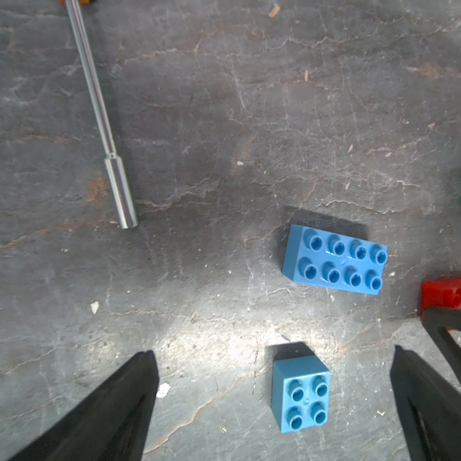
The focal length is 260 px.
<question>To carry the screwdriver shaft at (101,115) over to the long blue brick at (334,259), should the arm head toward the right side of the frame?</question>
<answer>yes</answer>
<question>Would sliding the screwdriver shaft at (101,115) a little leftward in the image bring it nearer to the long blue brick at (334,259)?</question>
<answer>no</answer>
